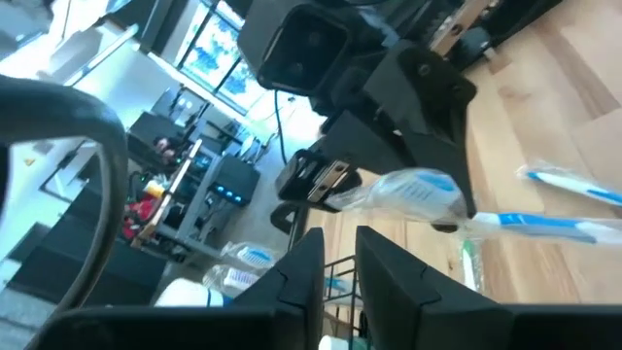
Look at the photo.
Operator: How far should I advance the hand so its fingertips are level with the toothbrush at (581, 188)? In inches, please. Round it.
Robot: The axial distance from the jaws to the toothbrush at (581, 188) is 6 inches.
Operator: Which way should the end effector shift to line up with the toothbrush at (581, 188), left or right?
Robot: In the photo, the toothbrush at (581, 188) is found to the right of the gripper.
